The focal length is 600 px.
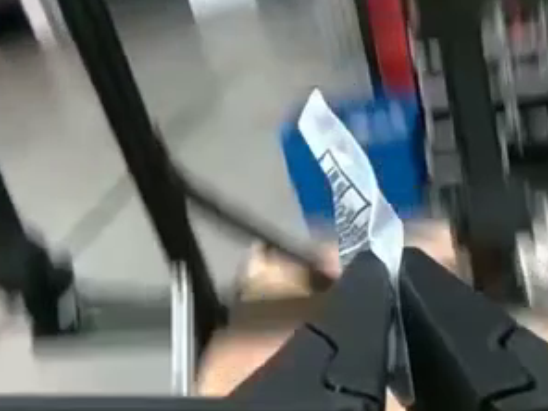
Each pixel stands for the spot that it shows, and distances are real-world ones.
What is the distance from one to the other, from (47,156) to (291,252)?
13.189 feet

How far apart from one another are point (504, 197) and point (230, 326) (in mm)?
389

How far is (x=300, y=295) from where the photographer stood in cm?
80.3

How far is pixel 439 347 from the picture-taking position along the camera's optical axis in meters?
0.071

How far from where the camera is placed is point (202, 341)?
78.5 centimetres

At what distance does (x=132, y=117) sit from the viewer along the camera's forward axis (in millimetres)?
648

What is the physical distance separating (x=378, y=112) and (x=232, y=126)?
1.502m

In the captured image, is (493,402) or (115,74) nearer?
(493,402)

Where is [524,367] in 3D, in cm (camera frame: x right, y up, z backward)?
(2.6, -1.7, -6.2)

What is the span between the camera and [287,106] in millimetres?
3929

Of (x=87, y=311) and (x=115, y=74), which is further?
(x=87, y=311)

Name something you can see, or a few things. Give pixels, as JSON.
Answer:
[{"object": "white packet", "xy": [343, 200]}]

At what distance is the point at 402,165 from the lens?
7.727ft

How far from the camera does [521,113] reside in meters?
2.250

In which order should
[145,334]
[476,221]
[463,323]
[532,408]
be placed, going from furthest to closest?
[145,334] → [476,221] → [463,323] → [532,408]

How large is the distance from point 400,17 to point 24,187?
265.0 centimetres

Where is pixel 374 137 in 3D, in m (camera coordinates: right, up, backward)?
(0.408, 0.273, -2.361)

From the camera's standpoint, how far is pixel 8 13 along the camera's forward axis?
19.623 ft
